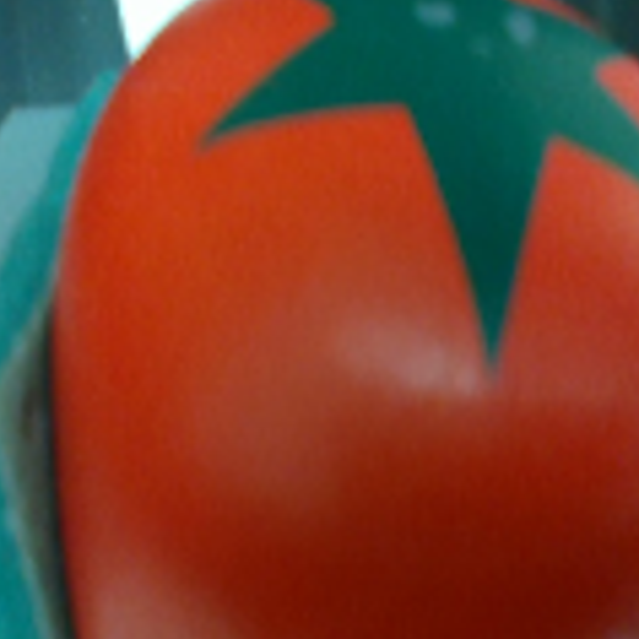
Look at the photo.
What's the depth of the sausage at pixel (322, 387) in this frame in centimeters? Number only.
4.3
What's the depth of the point at (403, 517) in this frame in centimeters? Number only.
4.3
What's the depth of the point at (425, 430) in this frame in centimeters? Number only.
4.2
What's the depth of the point at (517, 446) in this frame in centimeters? Number only.
4.2
What's the depth of the point at (251, 322) in this frame in centimeters? Number only.
4.4
What's the depth of the point at (376, 295) in this frame in centimeters? Number only.
4.3
